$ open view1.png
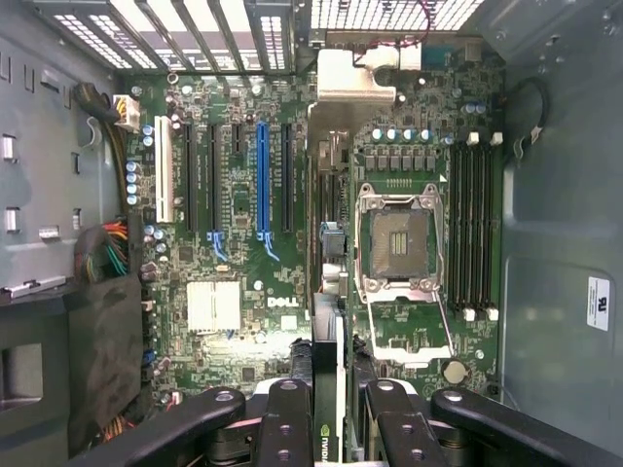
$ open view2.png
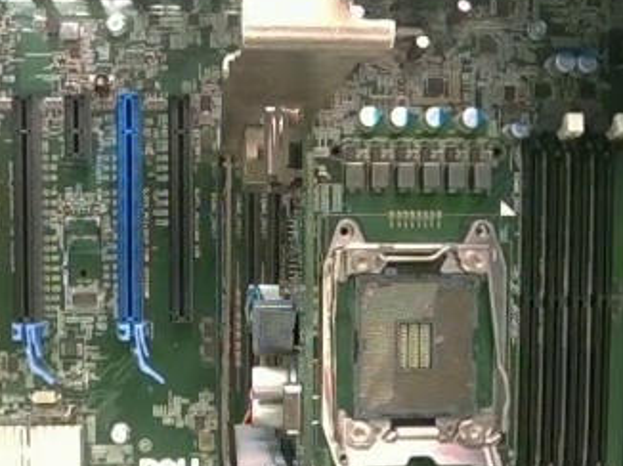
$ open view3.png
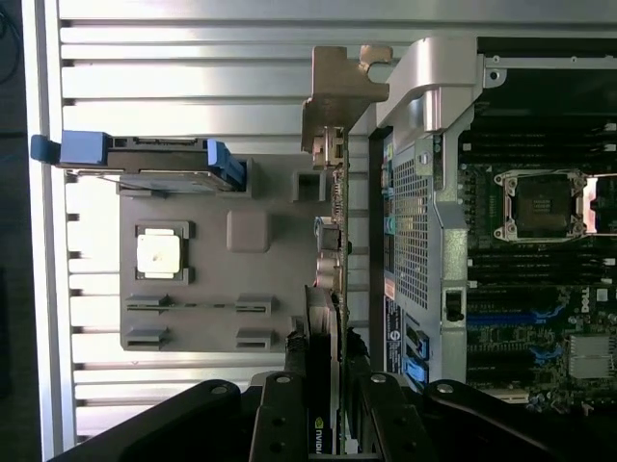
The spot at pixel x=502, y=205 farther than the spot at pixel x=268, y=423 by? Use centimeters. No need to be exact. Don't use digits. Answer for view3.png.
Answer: Thirty centimetres.
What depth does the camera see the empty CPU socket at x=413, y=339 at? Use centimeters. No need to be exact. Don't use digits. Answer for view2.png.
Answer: Thirty-one centimetres.
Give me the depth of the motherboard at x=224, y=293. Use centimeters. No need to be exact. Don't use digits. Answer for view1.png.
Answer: Thirty-three centimetres.
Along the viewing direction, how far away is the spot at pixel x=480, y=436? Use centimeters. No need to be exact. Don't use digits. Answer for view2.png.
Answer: Thirty-one centimetres.
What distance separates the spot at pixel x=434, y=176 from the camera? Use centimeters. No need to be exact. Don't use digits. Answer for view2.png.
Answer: Thirty-one centimetres.
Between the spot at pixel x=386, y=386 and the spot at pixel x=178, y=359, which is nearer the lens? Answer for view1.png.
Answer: The spot at pixel x=386, y=386.
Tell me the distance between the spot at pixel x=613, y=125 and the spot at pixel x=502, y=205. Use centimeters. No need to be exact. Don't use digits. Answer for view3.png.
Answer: Thirteen centimetres.
